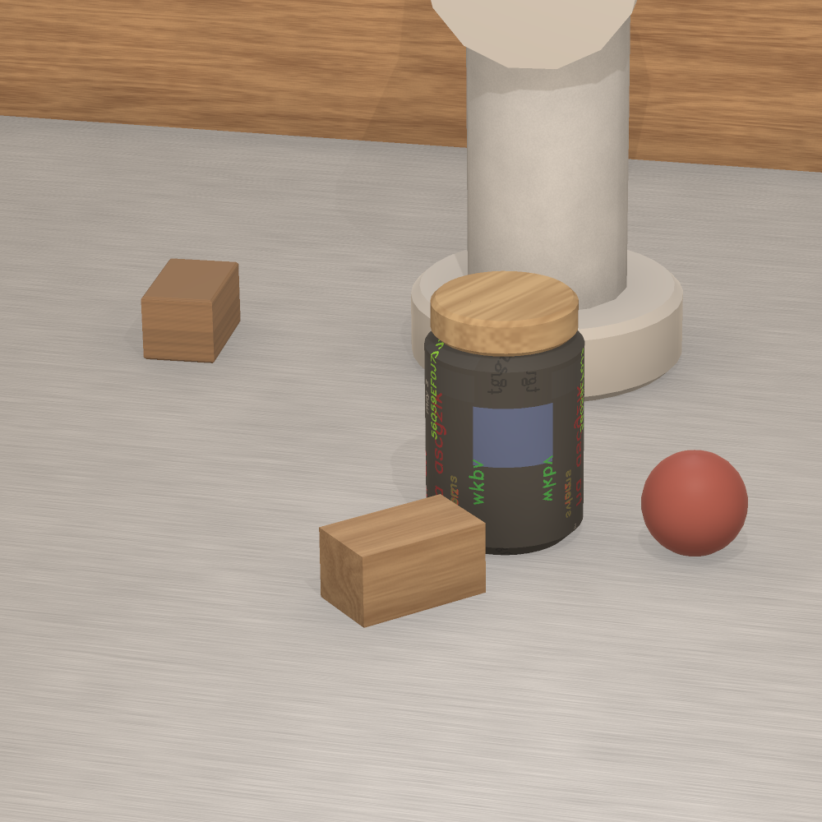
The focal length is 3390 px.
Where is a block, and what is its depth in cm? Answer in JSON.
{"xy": [402, 560], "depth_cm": 130.9}
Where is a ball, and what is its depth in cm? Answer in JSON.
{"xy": [695, 503], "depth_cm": 134.0}
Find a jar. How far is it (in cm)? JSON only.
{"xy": [507, 406], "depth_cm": 133.6}
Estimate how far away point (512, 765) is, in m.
1.21
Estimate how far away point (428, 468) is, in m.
1.37
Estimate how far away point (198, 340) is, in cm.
155.6
